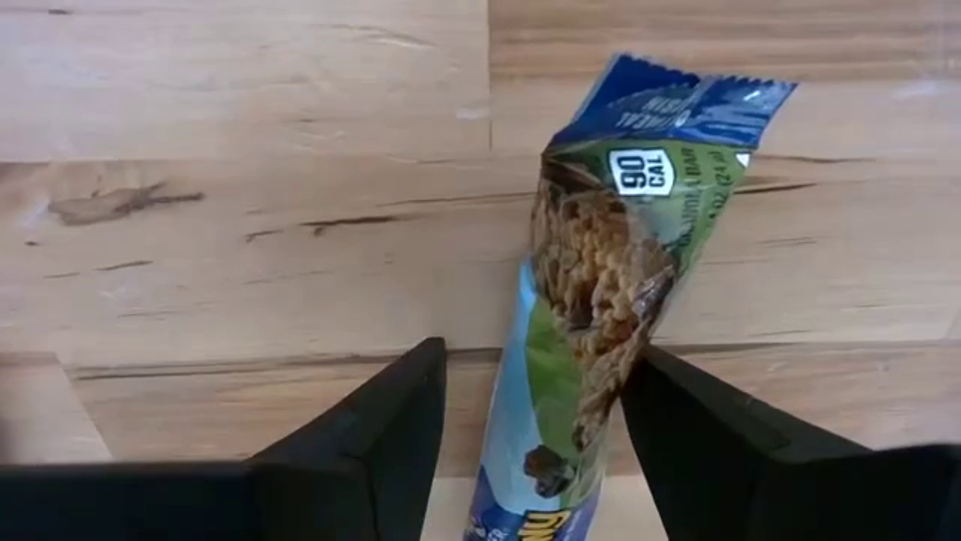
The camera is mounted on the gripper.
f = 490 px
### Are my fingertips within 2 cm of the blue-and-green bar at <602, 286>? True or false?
false

